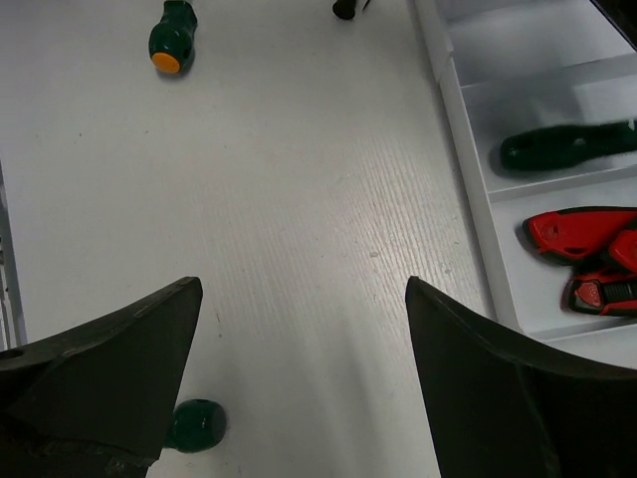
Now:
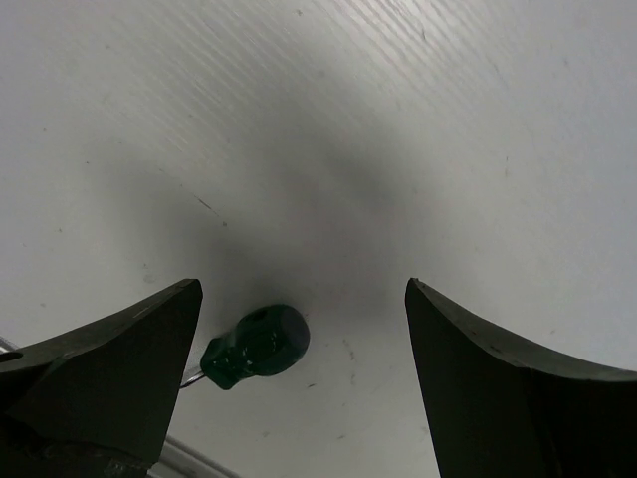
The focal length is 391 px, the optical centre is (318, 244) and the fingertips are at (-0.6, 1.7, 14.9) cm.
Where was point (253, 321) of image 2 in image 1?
[197, 402]
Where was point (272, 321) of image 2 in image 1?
[209, 406]
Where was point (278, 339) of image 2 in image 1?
[206, 422]
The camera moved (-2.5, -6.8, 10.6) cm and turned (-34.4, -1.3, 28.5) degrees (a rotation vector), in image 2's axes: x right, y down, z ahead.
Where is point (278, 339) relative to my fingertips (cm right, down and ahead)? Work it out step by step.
In image 1: (206, 422)
Lens distortion: small
Corrected for the turn = (206, 422) rotated by (34.4, 1.3, -28.5) degrees = (260, 210)
Shift in y = 210 - 339 = -129 px
Pixels from centre = 210 - 244 = -34 px
Depth = (focal length × move down - pixels from centre × move ahead) / shift = (391 × (-6.8) - (-34) × 10.6) / (-129) = (-2658.8 - (-360.4)) / (-129) = -2298.4 / (-129) = 17.8 cm
Right of the camera = (x - centre x) × depth / focal length = (278 - 318) × 17.8 / 391 = -1.8 cm
Down from the camera = (y - centre y) × depth / focal length = (339 - 244) × 17.8 / 391 = 4.3 cm
Offset = (right, down, depth) - fingertips = (-1.8, 4.3, 17.8) - (-0.6, 1.7, 14.9) = (-1.2, 2.6, 2.9) cm
If I closed now, would that point be between the fingertips? no
